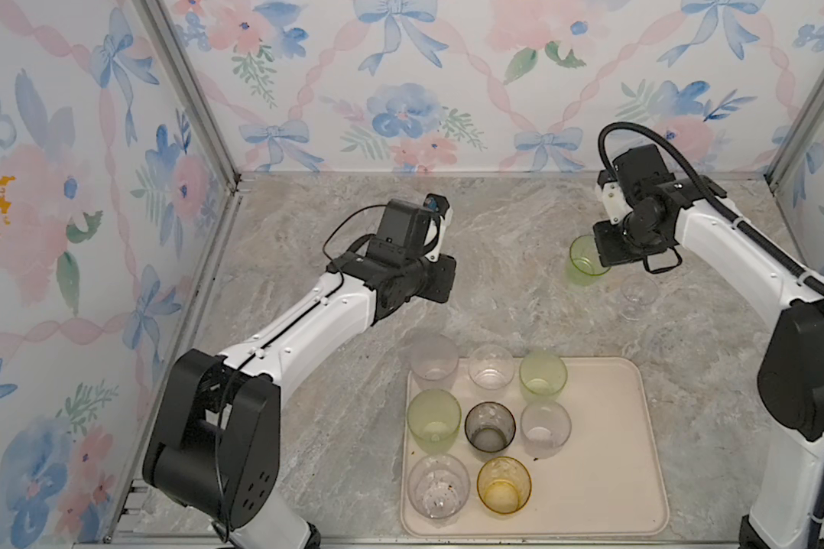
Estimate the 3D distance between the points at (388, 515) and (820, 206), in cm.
99.5
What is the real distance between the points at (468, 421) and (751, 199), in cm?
80.0
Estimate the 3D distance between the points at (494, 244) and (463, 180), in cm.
18.7
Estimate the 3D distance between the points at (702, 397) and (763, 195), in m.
0.520
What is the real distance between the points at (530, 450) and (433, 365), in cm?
20.6
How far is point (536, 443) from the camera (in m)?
0.875
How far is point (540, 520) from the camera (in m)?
0.808
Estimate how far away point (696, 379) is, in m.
0.952
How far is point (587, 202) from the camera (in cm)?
120.8
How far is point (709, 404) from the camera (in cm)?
92.2
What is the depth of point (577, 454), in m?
0.860
